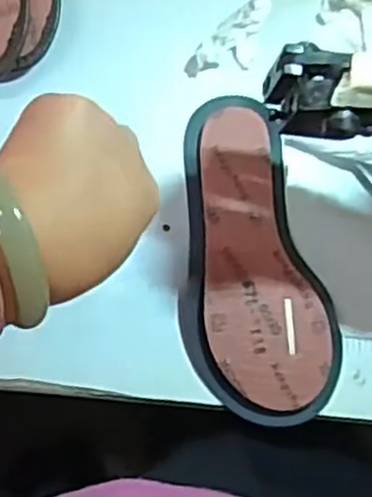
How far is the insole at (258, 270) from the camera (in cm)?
57.4
